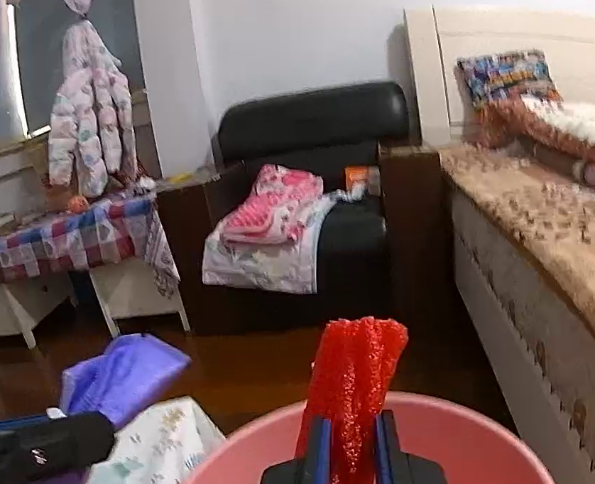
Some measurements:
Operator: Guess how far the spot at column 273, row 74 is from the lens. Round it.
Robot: About 1.9 metres from the camera.
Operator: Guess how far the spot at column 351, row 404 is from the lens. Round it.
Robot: About 0.1 metres from the camera.
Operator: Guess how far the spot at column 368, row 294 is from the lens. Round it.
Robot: About 1.4 metres from the camera.
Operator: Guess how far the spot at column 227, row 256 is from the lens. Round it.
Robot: About 1.4 metres from the camera.
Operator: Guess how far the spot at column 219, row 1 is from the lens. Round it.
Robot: About 1.8 metres from the camera.
